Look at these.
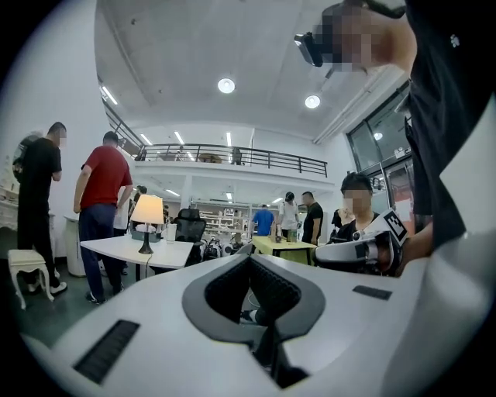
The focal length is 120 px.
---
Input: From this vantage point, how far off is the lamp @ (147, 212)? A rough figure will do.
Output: 2 ft
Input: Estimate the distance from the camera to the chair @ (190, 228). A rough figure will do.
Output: 5 ft
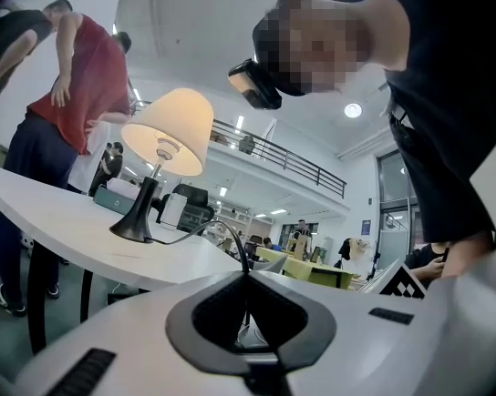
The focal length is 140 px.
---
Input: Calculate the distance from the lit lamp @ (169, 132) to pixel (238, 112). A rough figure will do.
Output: 17 ft
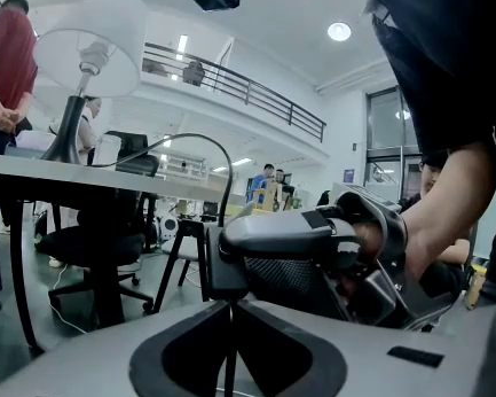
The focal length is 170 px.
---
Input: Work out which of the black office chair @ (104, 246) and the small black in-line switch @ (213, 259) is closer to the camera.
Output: the small black in-line switch
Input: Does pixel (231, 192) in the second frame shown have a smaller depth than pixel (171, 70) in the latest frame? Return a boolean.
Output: false
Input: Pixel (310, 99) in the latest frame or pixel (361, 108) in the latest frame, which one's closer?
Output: pixel (361, 108) in the latest frame
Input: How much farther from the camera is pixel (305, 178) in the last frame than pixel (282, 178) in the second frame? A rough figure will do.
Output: 5 ft
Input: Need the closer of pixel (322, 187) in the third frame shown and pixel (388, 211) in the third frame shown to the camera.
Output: pixel (388, 211) in the third frame shown
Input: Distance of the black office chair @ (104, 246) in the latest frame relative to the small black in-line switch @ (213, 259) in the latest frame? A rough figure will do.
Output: 2 ft
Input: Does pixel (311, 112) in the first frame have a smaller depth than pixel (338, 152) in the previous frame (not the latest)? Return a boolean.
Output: true
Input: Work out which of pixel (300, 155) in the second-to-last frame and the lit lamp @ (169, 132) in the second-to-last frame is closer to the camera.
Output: the lit lamp @ (169, 132) in the second-to-last frame
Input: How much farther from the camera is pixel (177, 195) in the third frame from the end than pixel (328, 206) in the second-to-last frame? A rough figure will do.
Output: 5 ft
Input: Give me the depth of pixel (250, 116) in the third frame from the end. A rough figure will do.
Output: 14 ft
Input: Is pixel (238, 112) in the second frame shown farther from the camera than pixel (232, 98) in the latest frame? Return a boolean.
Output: true
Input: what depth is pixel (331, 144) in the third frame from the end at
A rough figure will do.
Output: 13 ft
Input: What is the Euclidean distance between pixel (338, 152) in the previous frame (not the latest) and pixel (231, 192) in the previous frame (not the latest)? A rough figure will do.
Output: 15 ft
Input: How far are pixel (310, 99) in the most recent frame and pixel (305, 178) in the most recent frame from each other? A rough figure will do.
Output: 8 ft
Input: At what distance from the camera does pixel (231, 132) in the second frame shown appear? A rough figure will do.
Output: 13 ft
